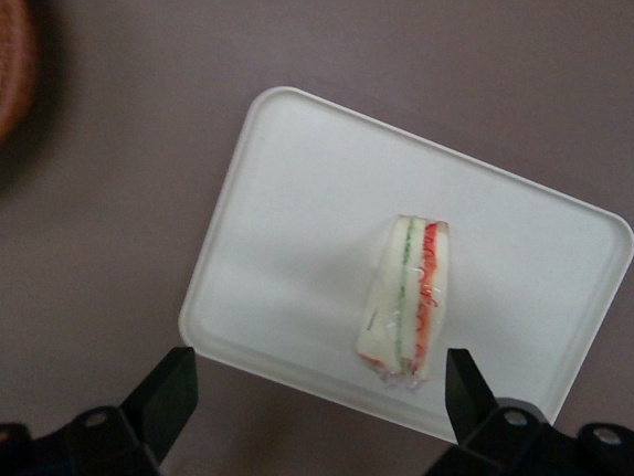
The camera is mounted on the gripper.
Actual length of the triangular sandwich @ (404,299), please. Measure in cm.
15.0 cm.
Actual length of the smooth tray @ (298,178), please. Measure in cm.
37.9 cm.
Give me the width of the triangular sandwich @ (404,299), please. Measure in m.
0.069 m.
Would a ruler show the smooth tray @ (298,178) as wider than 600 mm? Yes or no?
No.
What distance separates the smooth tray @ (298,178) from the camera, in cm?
39.1 cm.
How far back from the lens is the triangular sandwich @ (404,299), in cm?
37.2 cm.
